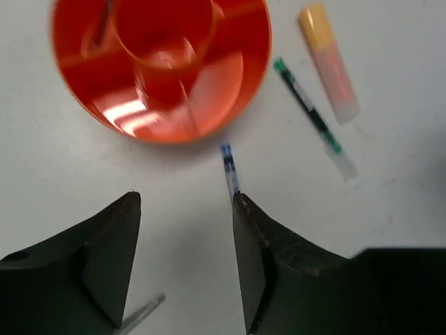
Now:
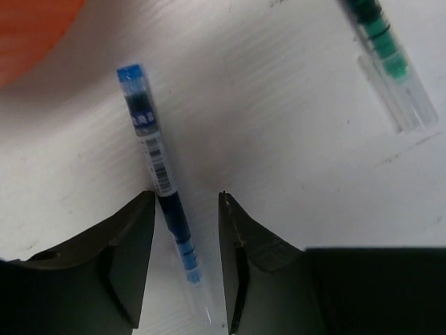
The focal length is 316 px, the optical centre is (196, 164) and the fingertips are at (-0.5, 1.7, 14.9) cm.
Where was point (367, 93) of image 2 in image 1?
[329, 163]
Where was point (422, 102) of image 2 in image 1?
[352, 166]
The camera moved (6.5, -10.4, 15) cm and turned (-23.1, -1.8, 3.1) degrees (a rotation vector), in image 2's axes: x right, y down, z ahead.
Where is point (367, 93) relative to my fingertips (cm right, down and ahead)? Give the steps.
Match in image 1: (329, 163)
Lens distortion: small
Without the rotation = (329, 163) rotated by (23.1, 1.8, -3.1) degrees = (350, 18)
Parallax in y = 18 - 93 = -75 px
Pixels from centre = 18 - 164 = -146 px
Depth = (focal length * move down - pixels from centre * move ahead) / parallax = (316 * (-10.4) - (-146) * 15) / (-75) = (-3286.4 - (-2190)) / (-75) = -1096.4 / (-75) = 14.6 cm
Right of the camera = (x - centre x) * depth / focal length = (367 - 196) * 14.6 / 316 = 7.9 cm
Down from the camera = (y - centre y) * depth / focal length = (93 - 164) * 14.6 / 316 = -3.3 cm
From the fingertips = (right, down, depth) - fingertips = (7.9, -3.3, 14.6) - (-0.5, 1.7, 14.9) = (8.4, -5.0, -0.3) cm
Between the fingers? no
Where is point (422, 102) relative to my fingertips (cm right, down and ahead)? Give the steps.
Match in image 1: (352, 166)
Lens distortion: small
Without the rotation = (352, 166) rotated by (23.1, 1.8, -3.1) degrees = (376, 20)
Parallax in y = 20 - 102 = -82 px
Pixels from centre = 20 - 164 = -144 px
Depth = (focal length * move down - pixels from centre * move ahead) / parallax = (316 * (-10.4) - (-144) * 15) / (-82) = (-3286.4 - (-2160)) / (-82) = -1126.4 / (-82) = 13.7 cm
Right of the camera = (x - centre x) * depth / focal length = (422 - 196) * 13.7 / 316 = 9.8 cm
Down from the camera = (y - centre y) * depth / focal length = (102 - 164) * 13.7 / 316 = -2.7 cm
From the fingertips = (right, down, depth) - fingertips = (9.8, -2.7, 13.7) - (-0.5, 1.7, 14.9) = (10.3, -4.4, -1.2) cm
Between the fingers? no
